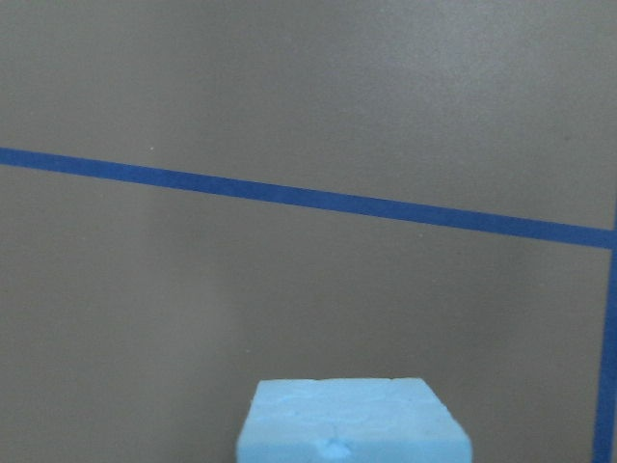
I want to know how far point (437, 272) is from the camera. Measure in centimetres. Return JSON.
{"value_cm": 24.2}
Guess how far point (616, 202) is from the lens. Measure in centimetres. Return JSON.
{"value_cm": 23.6}
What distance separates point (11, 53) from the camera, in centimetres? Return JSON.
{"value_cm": 26.8}
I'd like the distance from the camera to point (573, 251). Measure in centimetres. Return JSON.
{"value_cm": 23.7}
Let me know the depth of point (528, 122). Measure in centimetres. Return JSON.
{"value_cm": 24.2}
